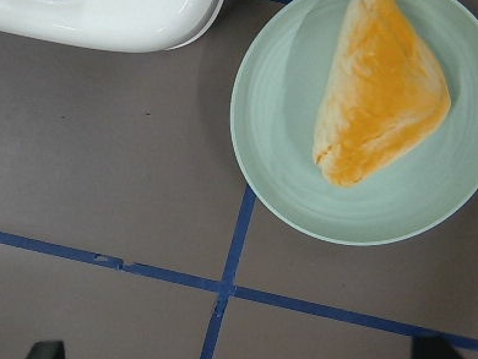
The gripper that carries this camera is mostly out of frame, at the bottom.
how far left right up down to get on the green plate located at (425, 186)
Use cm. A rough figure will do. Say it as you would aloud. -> right by seventeen centimetres and up by zero centimetres
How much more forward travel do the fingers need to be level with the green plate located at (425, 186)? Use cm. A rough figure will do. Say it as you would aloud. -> twenty-seven centimetres
